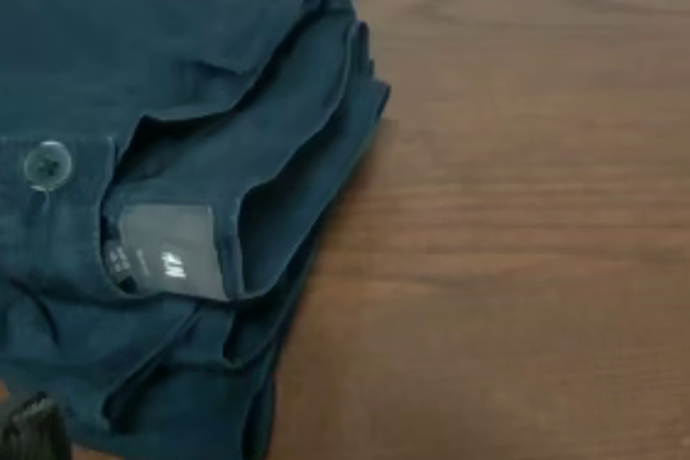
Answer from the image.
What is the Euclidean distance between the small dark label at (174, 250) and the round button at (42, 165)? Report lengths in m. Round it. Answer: Approx. 0.05 meters
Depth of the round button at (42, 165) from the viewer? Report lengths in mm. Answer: Approx. 248 millimeters
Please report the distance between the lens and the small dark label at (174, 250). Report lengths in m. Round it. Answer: Approx. 0.24 meters
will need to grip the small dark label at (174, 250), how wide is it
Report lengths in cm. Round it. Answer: Approx. 3 centimeters
